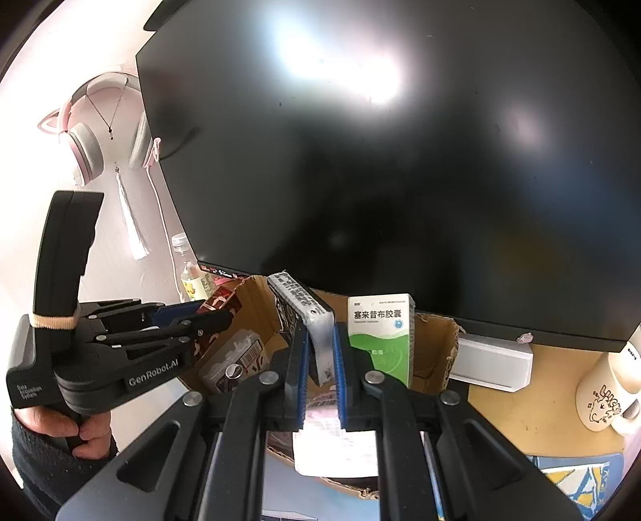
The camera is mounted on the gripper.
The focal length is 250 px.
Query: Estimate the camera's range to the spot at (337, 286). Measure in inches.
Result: 9.7 inches
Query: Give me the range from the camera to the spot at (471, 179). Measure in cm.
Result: 13.0 centimeters
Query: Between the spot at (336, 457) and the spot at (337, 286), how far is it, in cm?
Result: 16.7 centimeters
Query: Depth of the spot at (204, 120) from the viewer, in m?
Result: 0.195 meters
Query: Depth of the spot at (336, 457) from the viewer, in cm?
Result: 9.7 centimeters
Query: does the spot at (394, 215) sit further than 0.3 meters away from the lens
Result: No
